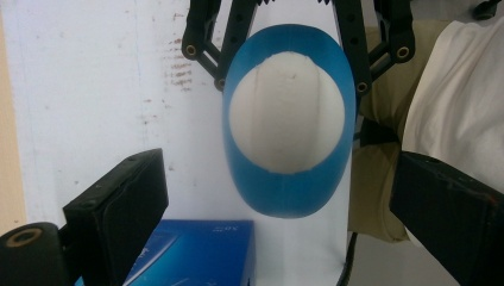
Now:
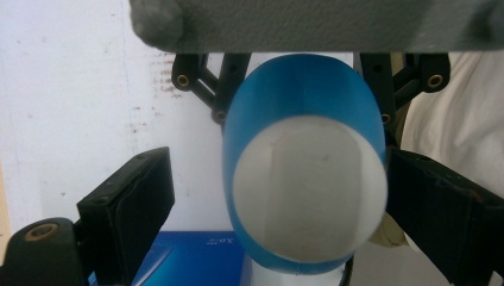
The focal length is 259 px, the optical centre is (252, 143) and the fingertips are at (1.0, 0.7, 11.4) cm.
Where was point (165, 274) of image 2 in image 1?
[173, 257]
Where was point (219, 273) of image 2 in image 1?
[224, 256]
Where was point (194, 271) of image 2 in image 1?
[200, 254]
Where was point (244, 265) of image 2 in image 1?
[248, 250]
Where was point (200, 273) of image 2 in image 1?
[206, 256]
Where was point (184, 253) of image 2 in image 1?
[191, 239]
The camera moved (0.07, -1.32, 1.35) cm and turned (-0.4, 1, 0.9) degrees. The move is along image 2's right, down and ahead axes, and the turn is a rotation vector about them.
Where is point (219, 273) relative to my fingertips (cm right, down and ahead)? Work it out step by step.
Same point in image 1: (224, 256)
Lens distortion: small
Corrected for the turn = (224, 256) rotated by (0.4, -1, -0.9) degrees = (221, 255)
Parallax in y = 255 - 273 = -18 px
Pixels from centre = 255 - 143 = 112 px
Depth = (focal length * move down - pixels from centre * move ahead) / parallax = (259 * (-1.32) - 112 * 1.35) / (-18) = (-341.88 - 151.2) / (-18) = -493.08 / (-18) = 27.4 cm
Right of the camera = (x - centre x) * depth / focal length = (219 - 252) * 27.4 / 259 = -3.5 cm
Down from the camera = (y - centre y) * depth / focal length = (273 - 143) * 27.4 / 259 = 13.8 cm
From the fingertips = (right, down, depth) - fingertips = (-3.5, 13.8, 27.4) - (1.0, 0.7, 11.4) = (-4.5, 13.1, 16.0) cm
Between the fingers? no
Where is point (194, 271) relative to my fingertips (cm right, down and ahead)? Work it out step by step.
Same point in image 1: (200, 254)
Lens distortion: small
Corrected for the turn = (200, 254) rotated by (0.4, -1, -0.9) degrees = (197, 253)
Parallax in y = 253 - 271 = -18 px
Pixels from centre = 253 - 143 = 110 px
Depth = (focal length * move down - pixels from centre * move ahead) / parallax = (259 * (-1.32) - 110 * 1.35) / (-18) = (-341.88 - 148.5) / (-18) = -490.38 / (-18) = 27.2 cm
Right of the camera = (x - centre x) * depth / focal length = (194 - 252) * 27.2 / 259 = -6.1 cm
Down from the camera = (y - centre y) * depth / focal length = (271 - 143) * 27.2 / 259 = 13.4 cm
From the fingertips = (right, down, depth) - fingertips = (-6.1, 13.4, 27.2) - (1.0, 0.7, 11.4) = (-7.1, 12.7, 15.8) cm
Between the fingers? no
